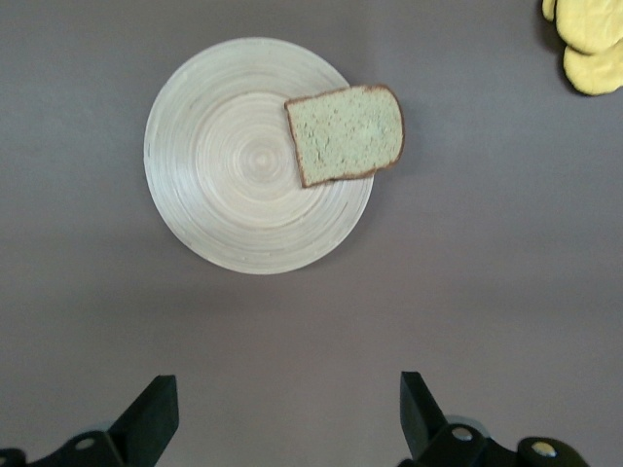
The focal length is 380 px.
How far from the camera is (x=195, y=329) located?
567mm

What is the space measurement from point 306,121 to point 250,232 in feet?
0.548

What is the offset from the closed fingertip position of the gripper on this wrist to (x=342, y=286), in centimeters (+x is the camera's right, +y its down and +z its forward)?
(5.1, 1.0, 39.3)

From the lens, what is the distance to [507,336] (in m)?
0.570

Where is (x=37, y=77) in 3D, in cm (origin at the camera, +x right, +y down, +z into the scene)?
(-37.2, -21.6, 50.3)

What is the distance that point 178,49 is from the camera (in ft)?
1.648

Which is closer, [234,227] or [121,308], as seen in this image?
[234,227]

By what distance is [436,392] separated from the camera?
58.7cm

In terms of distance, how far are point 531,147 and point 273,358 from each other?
482 mm

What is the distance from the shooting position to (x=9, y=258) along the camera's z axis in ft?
1.789

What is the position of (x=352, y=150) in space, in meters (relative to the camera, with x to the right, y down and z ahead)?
(0.048, -0.109, 0.471)

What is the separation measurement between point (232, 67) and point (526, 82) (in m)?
0.393

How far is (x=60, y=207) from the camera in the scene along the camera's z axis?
0.534 meters

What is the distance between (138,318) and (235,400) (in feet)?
0.638

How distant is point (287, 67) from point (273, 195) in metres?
0.166

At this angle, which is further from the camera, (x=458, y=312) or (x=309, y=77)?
(x=458, y=312)

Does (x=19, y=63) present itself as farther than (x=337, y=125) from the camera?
Yes

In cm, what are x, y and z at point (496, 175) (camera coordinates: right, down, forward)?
(25.7, -8.7, 52.8)

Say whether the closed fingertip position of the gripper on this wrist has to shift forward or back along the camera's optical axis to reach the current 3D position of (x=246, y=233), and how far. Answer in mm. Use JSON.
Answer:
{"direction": "forward", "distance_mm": 360}

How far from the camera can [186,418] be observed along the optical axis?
59.3cm

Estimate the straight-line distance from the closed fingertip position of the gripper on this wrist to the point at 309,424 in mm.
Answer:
491

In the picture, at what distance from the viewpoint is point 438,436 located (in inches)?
4.09

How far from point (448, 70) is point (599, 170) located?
0.257 metres

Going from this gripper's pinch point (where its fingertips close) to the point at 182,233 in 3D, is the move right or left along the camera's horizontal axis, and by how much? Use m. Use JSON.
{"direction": "left", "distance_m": 0.167}

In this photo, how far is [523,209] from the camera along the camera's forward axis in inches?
21.11
